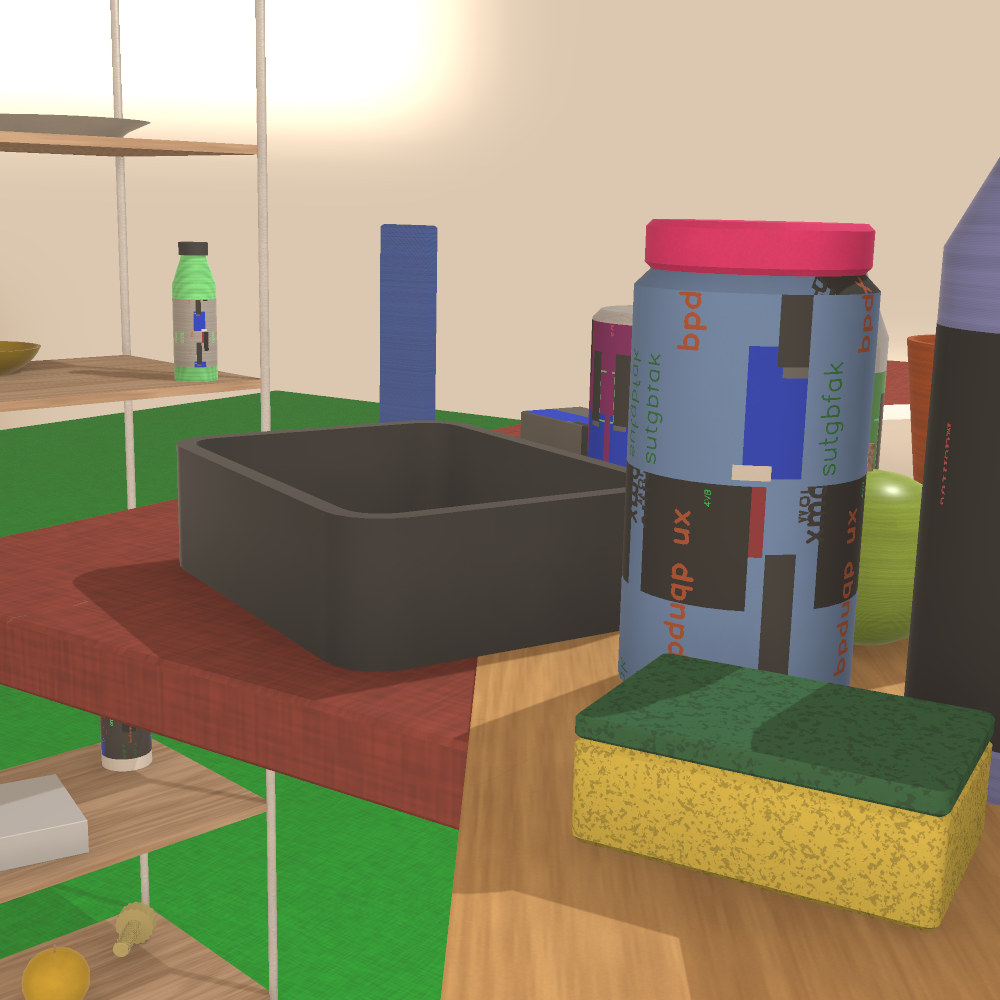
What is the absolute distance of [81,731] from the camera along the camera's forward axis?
242.8cm

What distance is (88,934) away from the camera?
5.723 feet

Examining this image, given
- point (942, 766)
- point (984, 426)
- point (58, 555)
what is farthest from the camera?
point (58, 555)

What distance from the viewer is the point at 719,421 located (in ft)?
1.329

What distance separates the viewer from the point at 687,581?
16.48 inches

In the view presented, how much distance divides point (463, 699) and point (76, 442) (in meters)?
5.071

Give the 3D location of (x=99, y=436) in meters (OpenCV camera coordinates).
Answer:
(-1.562, -0.248, 5.398)

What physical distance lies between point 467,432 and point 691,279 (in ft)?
0.842

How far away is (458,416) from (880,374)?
5515 millimetres

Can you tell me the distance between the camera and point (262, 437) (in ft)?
2.036

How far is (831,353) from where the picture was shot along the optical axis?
0.402 m

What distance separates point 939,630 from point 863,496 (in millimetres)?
60

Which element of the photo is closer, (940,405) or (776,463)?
(940,405)

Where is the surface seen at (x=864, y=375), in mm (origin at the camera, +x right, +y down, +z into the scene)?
(109, -37, 414)

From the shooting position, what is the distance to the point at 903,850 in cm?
30.7

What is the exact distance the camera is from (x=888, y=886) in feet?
1.016

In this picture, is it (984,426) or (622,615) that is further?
(622,615)
